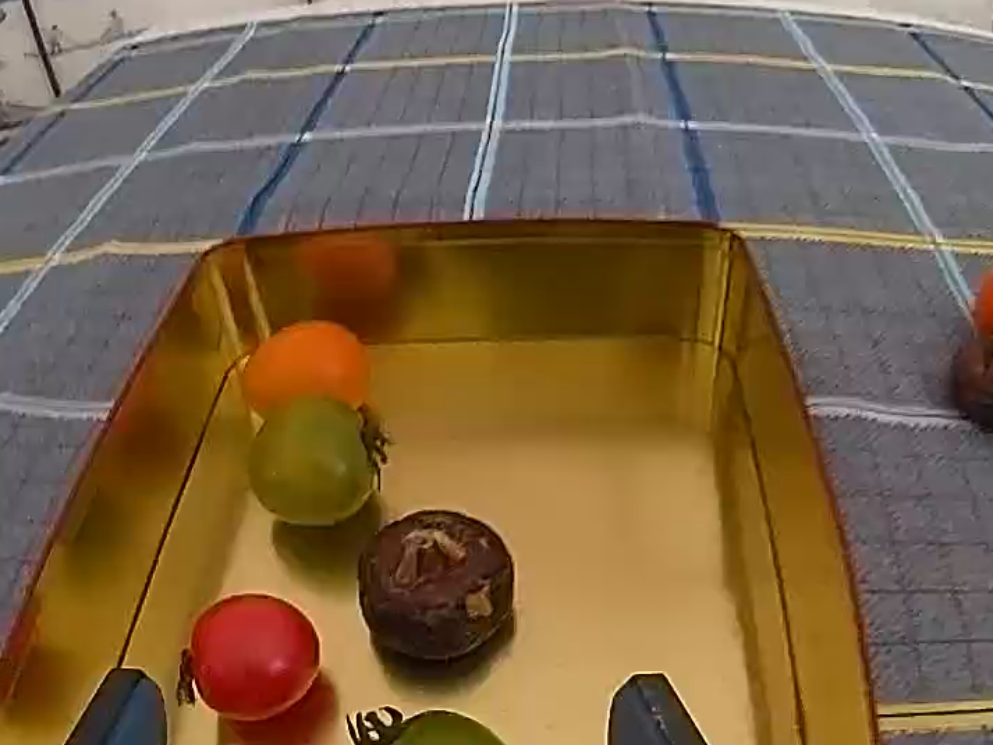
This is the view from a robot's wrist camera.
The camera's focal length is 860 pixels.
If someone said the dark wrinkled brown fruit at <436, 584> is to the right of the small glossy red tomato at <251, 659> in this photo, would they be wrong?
no

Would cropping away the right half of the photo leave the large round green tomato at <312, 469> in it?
yes

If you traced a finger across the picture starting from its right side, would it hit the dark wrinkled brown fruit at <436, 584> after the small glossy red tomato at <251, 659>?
no

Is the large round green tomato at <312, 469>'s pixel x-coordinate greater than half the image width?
no

